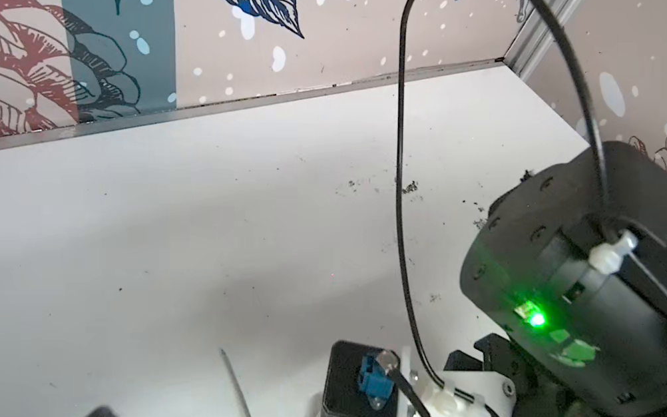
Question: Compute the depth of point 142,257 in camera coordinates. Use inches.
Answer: ~12.9in

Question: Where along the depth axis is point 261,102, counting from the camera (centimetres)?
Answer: ~47.9cm

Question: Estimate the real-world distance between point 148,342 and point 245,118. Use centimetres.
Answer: ~22.3cm

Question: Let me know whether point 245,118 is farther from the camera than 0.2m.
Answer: yes

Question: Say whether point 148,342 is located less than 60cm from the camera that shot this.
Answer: yes

